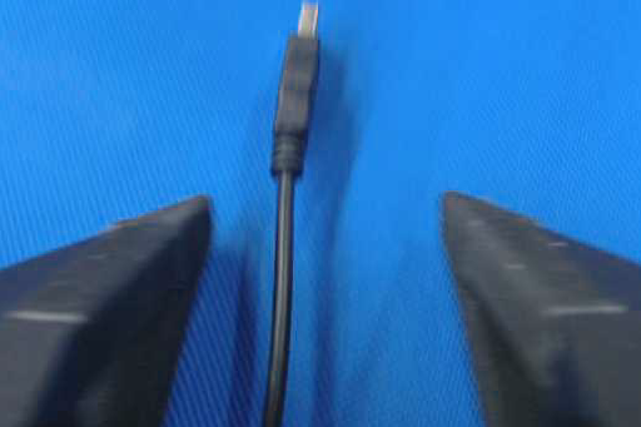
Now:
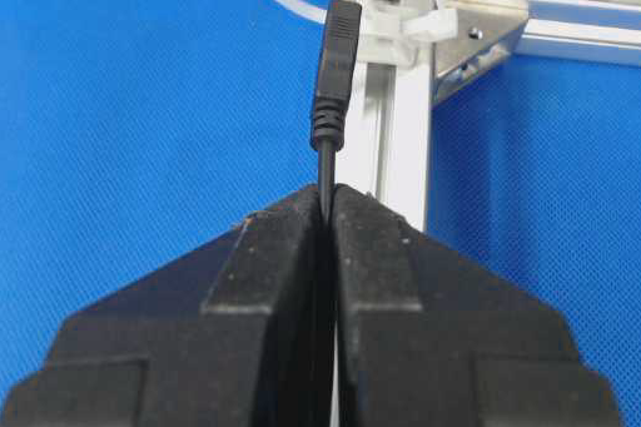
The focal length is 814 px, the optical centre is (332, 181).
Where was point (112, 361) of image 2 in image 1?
on the gripper
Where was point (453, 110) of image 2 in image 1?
out of view
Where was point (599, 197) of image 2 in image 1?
out of view
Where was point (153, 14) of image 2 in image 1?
out of view
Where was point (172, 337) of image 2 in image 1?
on the gripper
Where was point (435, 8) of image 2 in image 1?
out of view
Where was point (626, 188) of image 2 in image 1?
out of view
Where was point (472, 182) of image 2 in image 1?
out of view
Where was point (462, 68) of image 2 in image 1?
out of view
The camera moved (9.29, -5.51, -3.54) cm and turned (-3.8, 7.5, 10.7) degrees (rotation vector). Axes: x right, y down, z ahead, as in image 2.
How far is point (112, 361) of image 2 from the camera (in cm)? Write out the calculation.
In image 1: it moves with the camera, so can't triangulate
Estimated depth ≈ 7.3 cm
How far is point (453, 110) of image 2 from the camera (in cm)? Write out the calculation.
In image 1: out of view, so can't triangulate
Estimated depth ≈ 26.0 cm
